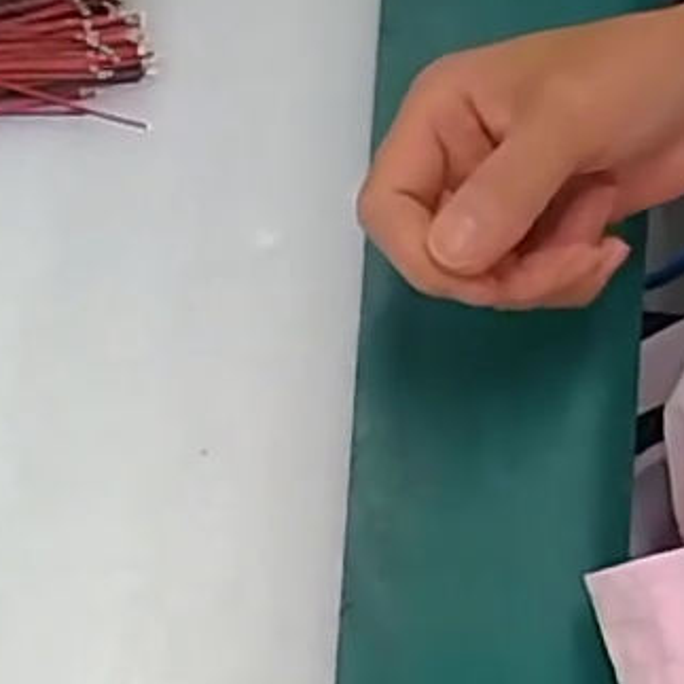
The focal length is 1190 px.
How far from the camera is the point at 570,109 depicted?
27.8cm

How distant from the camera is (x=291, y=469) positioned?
33.0cm

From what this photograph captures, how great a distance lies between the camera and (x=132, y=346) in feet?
1.12

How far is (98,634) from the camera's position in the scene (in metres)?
0.31

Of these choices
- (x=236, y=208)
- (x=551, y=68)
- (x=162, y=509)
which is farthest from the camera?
(x=236, y=208)

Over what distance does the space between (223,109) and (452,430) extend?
12.3cm

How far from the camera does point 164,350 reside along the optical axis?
0.34 meters

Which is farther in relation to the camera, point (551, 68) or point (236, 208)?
point (236, 208)

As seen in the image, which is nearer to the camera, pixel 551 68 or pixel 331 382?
pixel 551 68

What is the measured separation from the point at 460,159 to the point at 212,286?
8.9cm

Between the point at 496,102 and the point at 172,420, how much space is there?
12.4 centimetres

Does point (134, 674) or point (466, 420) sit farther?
point (466, 420)

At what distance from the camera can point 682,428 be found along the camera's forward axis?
30.6 centimetres

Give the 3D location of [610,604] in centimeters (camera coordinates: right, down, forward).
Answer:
(6.2, 6.0, 27.9)

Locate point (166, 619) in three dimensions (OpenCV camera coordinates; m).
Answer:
(-0.046, 0.072, 0.311)

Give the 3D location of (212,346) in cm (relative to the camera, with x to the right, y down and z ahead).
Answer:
(-3.7, 0.1, 34.1)

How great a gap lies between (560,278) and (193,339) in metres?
0.11

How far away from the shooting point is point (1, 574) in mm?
316

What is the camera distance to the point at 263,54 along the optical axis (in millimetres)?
380

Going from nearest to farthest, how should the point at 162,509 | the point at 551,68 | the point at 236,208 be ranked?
the point at 551,68 → the point at 162,509 → the point at 236,208

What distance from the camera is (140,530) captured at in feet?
1.05

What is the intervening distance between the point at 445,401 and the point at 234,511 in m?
0.07

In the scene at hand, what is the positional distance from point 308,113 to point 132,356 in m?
0.10
